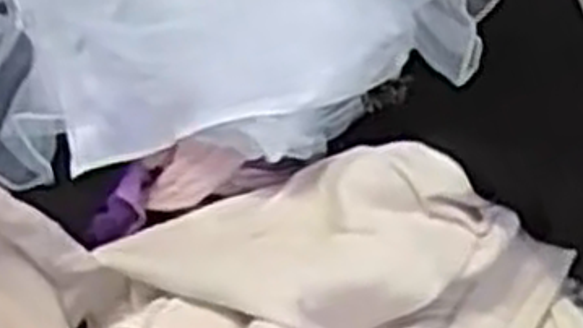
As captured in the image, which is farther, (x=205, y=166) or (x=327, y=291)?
(x=205, y=166)

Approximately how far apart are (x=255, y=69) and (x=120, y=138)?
0.355 ft

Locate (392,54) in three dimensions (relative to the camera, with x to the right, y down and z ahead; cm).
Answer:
(7.2, -7.9, 86.7)

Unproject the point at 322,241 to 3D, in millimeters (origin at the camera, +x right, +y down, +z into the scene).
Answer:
(19, 49, 762)

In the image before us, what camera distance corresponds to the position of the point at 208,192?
0.87 meters

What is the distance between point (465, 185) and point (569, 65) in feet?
0.82

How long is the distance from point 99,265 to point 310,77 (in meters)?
0.19

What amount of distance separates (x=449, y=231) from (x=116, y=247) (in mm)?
222

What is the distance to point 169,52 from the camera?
2.743 feet

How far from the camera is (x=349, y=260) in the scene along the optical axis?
2.460ft

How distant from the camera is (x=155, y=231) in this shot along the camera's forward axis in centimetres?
82.4

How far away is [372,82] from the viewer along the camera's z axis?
849 millimetres

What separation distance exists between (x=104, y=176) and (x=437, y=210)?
0.759 feet

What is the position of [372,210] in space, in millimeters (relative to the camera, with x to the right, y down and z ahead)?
(53, 30, 791)

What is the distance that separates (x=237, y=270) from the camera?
747 mm

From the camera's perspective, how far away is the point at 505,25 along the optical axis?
1.01m

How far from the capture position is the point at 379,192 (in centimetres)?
81.0

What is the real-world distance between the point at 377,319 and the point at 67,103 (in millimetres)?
286

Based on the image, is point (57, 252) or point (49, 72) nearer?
point (57, 252)

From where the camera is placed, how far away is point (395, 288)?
2.449 ft
